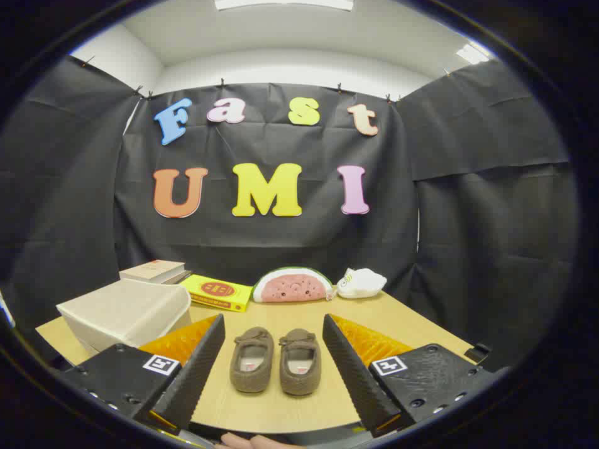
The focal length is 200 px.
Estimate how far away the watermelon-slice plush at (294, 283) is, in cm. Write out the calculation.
Actual size ≈ 28.8 cm
Edges: (255, 285), (331, 283)
Size in pixels = √((331 − 255)² + (285 − 283)²) = 76 px
Depth = focal length × actual size ÷ size in pixels = 200 × 28.8 ÷ 76 = 75.8 cm
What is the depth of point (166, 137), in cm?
100.9
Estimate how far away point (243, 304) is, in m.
0.620
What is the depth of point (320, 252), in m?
1.062
